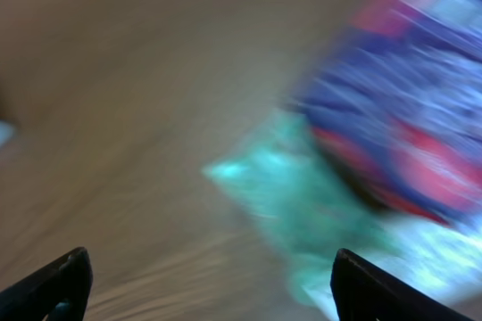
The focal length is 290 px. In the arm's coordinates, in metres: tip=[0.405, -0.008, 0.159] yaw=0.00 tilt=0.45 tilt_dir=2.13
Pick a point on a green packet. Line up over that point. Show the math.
Green packet: at (275, 175)
Spot straight below the gripper: (257, 190)
Gap right in the image ≈ 0.015 m
Gap up in the image ≈ 0.014 m
Image right, in the arm's axes = (cos(yaw), sin(yaw)) = (cos(0.00), sin(0.00)) = (1.000, 0.000)
Image up, in the arm's axes = (-sin(yaw), cos(yaw)) = (0.000, 1.000)
Move = gap right × image right + gap up × image up = 0.015 × (1.000, 0.000) + 0.014 × (0.000, 1.000) = (0.015, 0.014) m
New position = tip + move = (0.405, -0.008) + (0.015, 0.014) = (0.420, 0.006) m
Distance to move = √(0.015² + 0.014²) = 0.021 m
Lined up to begin with (within 0.02 m)? 0.021 ≥ 0.02, so no
